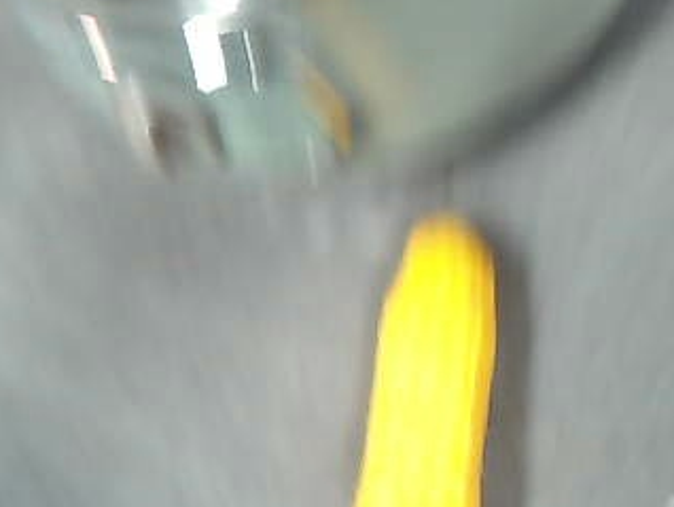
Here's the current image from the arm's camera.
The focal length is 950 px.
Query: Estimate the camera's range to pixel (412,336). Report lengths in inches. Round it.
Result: Approximately 13 in.
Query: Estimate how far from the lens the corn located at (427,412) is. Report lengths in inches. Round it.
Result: The depth is 12 in.
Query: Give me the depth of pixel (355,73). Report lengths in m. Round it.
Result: Pixel (355,73) sits about 0.29 m away.
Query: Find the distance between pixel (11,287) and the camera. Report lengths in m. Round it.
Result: Close to 0.42 m.
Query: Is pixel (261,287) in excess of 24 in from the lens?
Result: No
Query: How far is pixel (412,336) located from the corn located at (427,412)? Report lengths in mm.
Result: My estimate is 27 mm.
